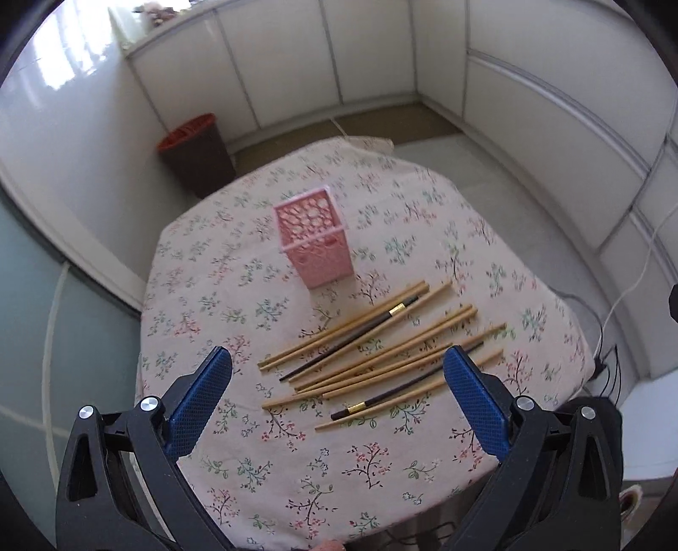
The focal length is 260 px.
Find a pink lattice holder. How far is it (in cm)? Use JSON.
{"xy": [309, 222], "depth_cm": 33.5}
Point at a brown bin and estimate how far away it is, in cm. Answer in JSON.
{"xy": [194, 151], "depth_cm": 76.6}
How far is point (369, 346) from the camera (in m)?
0.304
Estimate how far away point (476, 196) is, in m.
0.740
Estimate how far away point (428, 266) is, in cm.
34.4
